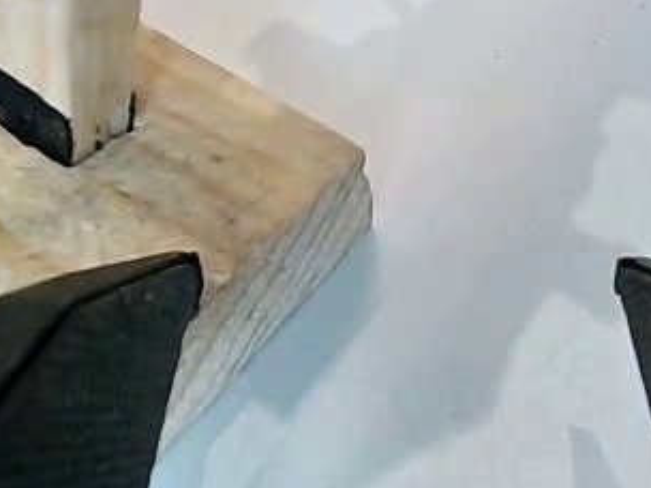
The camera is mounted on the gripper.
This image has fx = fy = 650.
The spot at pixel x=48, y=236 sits 114 millimeters from the camera.
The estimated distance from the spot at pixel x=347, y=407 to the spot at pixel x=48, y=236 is 64 millimeters.
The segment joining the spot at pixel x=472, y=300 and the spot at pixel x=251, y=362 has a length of 50 millimeters.
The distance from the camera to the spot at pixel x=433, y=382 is 134 millimeters.
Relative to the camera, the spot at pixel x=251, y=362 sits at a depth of 140 millimeters.
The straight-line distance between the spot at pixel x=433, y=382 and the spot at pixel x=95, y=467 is 76 millimeters.
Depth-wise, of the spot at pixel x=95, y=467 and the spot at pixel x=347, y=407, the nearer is the spot at pixel x=95, y=467.
